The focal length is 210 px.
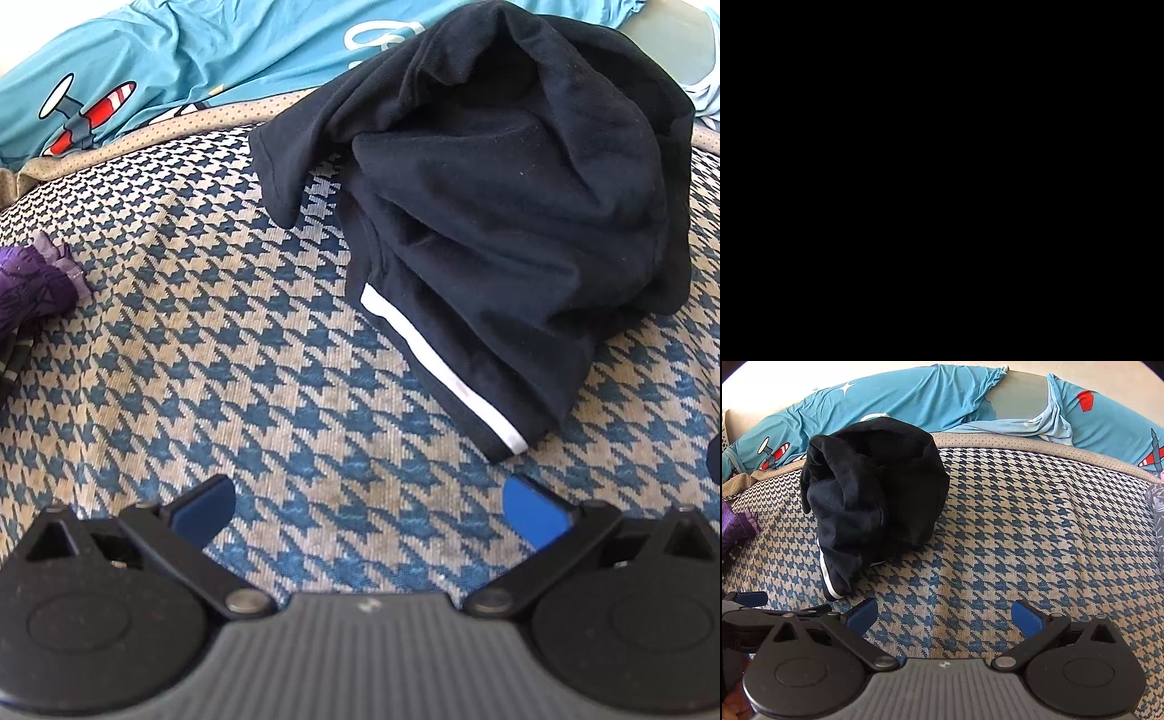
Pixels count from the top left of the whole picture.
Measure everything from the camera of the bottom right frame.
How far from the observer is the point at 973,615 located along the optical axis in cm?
19.8

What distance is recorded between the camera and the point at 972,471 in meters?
0.318

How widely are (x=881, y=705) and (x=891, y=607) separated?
0.176m

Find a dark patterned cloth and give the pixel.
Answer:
[1158,515]

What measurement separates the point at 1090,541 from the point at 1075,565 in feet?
0.200

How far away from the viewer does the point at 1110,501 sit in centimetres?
27.3

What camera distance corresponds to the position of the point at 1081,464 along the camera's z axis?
337mm

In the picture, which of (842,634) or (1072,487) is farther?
(1072,487)

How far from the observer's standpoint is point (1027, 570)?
22.2 cm

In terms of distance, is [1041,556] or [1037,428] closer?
[1041,556]

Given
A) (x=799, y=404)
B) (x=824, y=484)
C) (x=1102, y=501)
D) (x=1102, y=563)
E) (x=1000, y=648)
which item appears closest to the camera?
(x=1000, y=648)

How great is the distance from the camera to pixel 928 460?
19.9cm

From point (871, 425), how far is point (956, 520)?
0.523ft

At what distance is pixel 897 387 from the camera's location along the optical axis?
1.050ft

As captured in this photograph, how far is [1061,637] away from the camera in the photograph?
7.1cm

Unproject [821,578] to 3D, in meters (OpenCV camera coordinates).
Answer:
(-0.158, 0.033, 0.231)

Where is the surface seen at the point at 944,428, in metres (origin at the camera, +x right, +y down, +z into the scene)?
(0.001, -0.256, 0.369)

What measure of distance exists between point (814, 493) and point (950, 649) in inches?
8.78
